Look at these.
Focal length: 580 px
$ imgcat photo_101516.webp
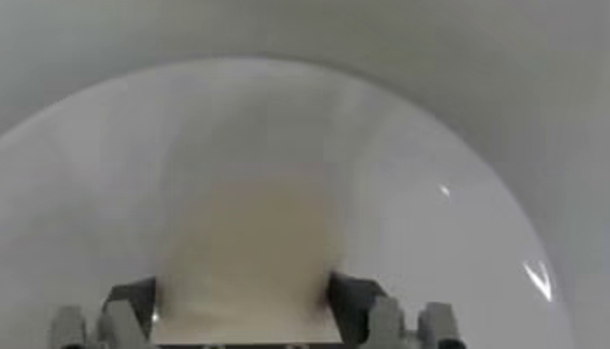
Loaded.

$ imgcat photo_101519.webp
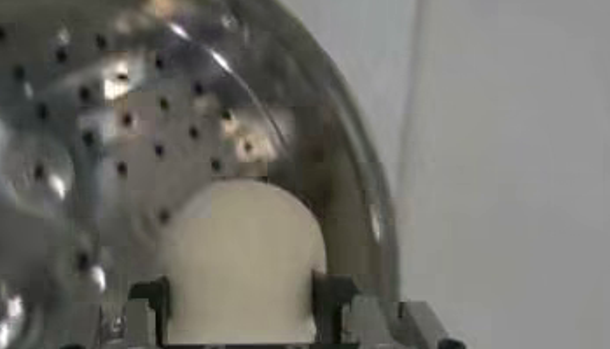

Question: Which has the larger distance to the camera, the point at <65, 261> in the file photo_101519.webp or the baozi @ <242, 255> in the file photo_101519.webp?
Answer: the point at <65, 261> in the file photo_101519.webp

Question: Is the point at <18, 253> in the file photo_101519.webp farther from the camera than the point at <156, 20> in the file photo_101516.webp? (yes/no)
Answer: yes

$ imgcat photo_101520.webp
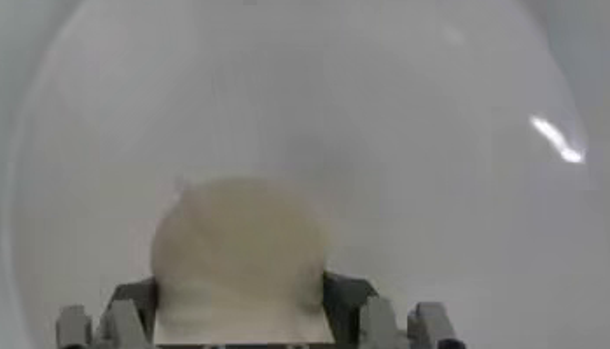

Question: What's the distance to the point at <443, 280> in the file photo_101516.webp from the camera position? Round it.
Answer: 11 inches

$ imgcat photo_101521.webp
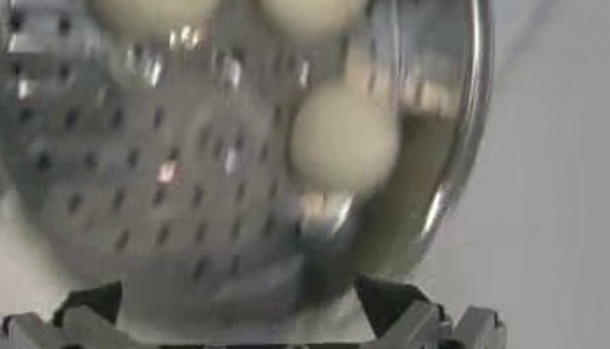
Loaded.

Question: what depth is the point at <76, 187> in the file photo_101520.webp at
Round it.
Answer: 10 inches

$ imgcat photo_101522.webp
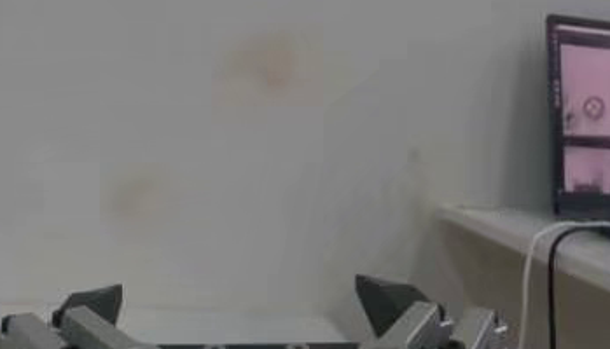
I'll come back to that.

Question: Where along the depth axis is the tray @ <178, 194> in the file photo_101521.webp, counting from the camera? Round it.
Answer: 13 inches

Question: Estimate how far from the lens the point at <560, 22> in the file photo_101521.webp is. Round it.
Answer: 29 inches

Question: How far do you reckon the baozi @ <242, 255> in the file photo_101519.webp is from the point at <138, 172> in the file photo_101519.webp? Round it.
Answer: 4 inches

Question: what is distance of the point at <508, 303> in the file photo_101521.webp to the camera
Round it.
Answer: 22 inches

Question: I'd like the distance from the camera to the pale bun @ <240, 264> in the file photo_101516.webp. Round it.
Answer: 9 inches

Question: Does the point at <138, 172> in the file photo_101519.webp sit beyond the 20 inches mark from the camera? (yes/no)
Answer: no

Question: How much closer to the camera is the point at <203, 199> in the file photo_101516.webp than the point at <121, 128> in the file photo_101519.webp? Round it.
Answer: 3 inches

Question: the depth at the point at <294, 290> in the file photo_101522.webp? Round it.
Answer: 30 inches

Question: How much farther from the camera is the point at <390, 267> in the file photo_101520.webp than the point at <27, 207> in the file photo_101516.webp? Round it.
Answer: 5 inches

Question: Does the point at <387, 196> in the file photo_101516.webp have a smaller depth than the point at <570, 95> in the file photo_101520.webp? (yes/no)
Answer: yes

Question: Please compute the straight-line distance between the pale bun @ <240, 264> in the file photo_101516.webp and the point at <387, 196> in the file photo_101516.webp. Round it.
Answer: 3 inches

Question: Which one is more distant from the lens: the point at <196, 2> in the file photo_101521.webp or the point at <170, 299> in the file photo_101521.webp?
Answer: the point at <170, 299> in the file photo_101521.webp

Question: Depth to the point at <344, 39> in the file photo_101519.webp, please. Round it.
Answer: 23 inches

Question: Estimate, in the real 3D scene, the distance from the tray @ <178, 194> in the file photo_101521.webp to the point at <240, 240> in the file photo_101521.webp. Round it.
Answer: 2 inches

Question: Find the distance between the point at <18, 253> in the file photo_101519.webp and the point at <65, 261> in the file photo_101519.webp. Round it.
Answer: 1 inch

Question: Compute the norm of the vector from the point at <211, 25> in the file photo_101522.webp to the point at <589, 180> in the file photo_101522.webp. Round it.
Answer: 19 inches

